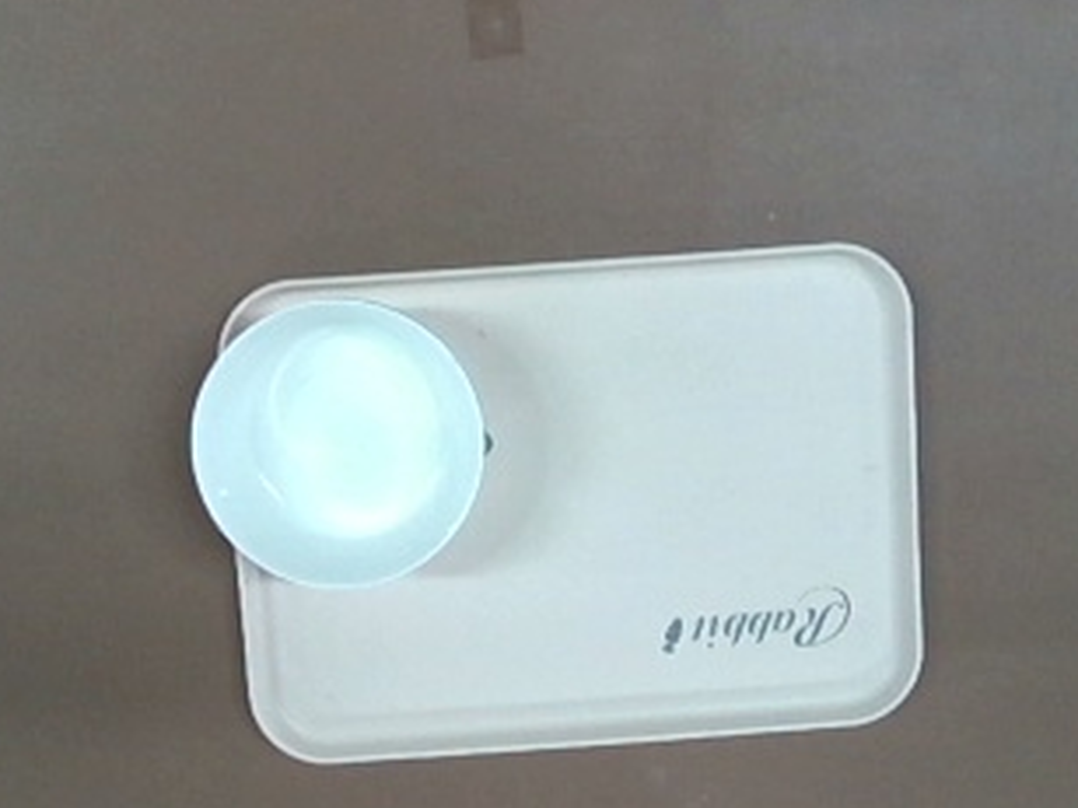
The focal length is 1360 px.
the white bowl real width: 12 centimeters
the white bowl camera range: 58 centimeters
